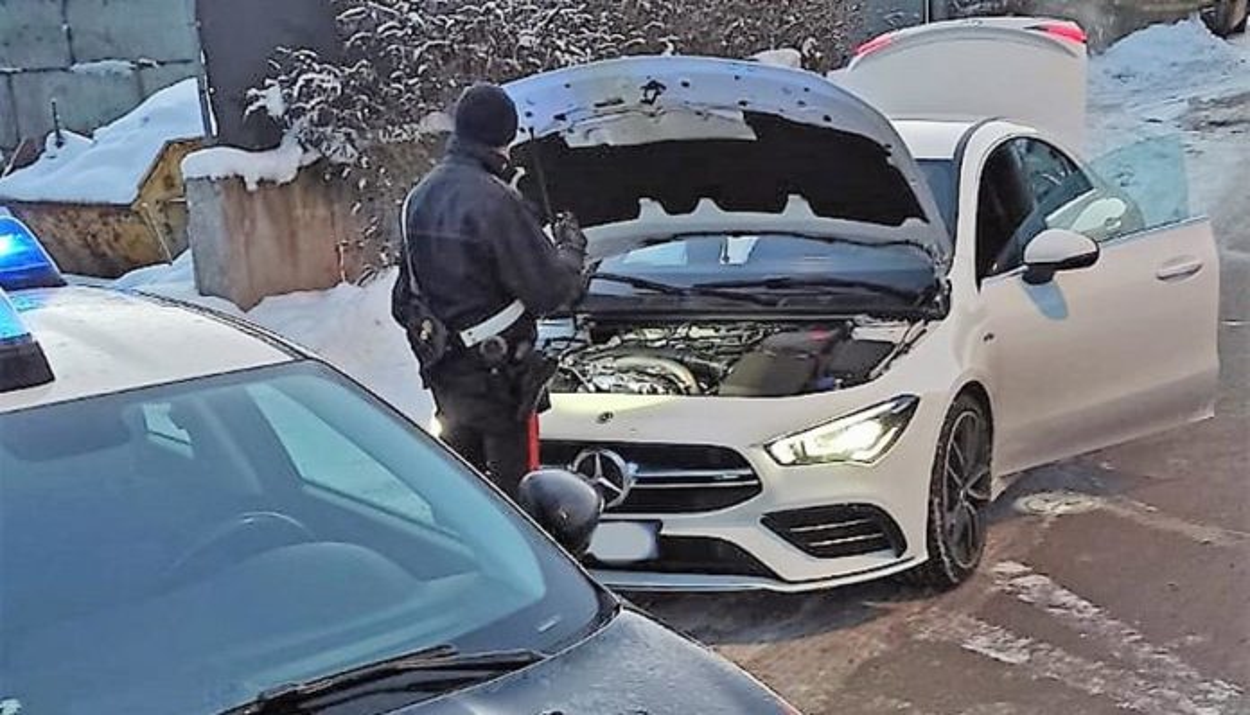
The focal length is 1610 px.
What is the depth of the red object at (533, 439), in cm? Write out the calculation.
Endpoints: (532, 414), (533, 470)
Actual size ~ 17.3 cm
Apparent size = sqrt((533 - 532)**2 + (470 - 414)**2) = 56 px
Distance = focal length * actual size / apparent size = 1610 * 17.3 / 56 = 497.4 cm
